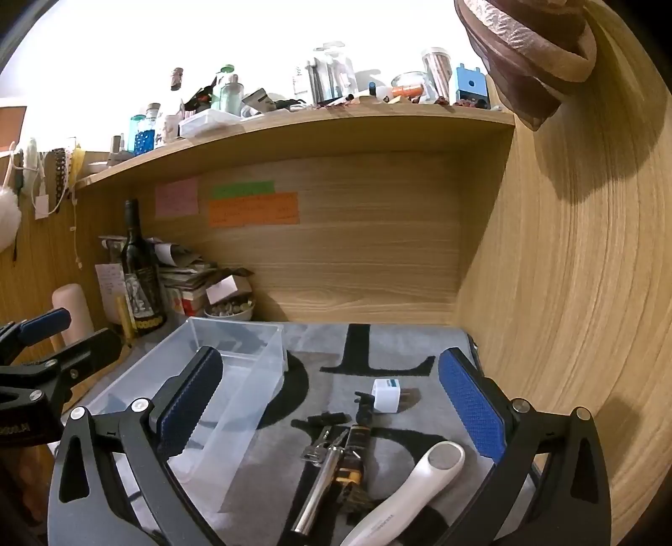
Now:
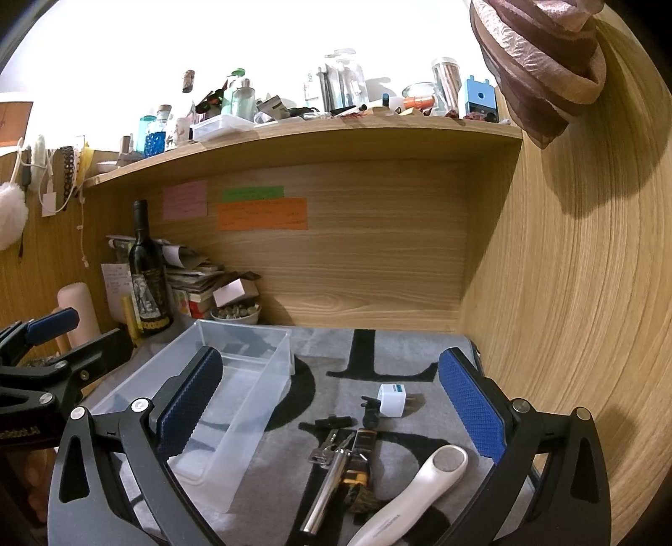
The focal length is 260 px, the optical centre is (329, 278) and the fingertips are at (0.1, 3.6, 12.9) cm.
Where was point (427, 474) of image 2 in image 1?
[423, 472]
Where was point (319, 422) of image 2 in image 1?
[312, 419]
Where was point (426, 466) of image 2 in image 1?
[422, 464]
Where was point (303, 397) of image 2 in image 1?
[296, 394]
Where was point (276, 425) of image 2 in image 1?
[269, 422]
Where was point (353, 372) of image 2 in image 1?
[347, 367]
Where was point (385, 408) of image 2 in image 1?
[379, 404]
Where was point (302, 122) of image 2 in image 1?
[288, 113]
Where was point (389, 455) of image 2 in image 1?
[384, 452]
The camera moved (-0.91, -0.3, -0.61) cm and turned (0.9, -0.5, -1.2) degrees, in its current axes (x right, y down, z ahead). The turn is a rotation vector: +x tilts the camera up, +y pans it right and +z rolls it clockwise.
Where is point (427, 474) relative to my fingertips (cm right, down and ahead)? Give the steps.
In image 1: (423, 472)
Lens distortion: too large to triangulate
Estimated depth ≈ 16.4 cm
Right of the camera ≈ 8.5 cm
Down from the camera ≈ 16.9 cm
Offset = (right, down, depth) − fingertips = (8.5, 16.9, 16.4) − (0.1, 3.6, 12.9) = (8.4, 13.3, 3.5) cm
Would the fingertips close on that exact spot? no
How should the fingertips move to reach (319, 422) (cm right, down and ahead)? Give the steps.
In image 1: (312, 419)
Lens distortion: too large to triangulate
Estimated depth ≈ 27.0 cm
Right of the camera ≈ -1.1 cm
Down from the camera ≈ 16.9 cm
Offset = (right, down, depth) − fingertips = (-1.1, 16.9, 27.0) − (0.1, 3.6, 12.9) = (-1.2, 13.3, 14.1) cm
Would the fingertips close on that exact spot? no
